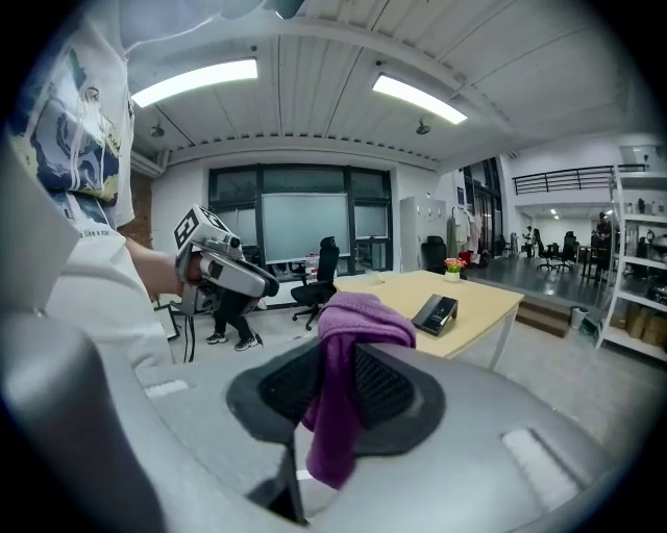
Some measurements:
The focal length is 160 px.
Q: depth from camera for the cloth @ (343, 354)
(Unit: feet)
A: 0.3
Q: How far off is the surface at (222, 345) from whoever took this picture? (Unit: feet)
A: 4.8
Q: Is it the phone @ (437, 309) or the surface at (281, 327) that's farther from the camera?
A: surface at (281, 327)
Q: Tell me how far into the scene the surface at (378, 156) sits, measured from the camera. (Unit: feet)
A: 8.3
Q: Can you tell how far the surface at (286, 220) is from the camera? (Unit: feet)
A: 8.6
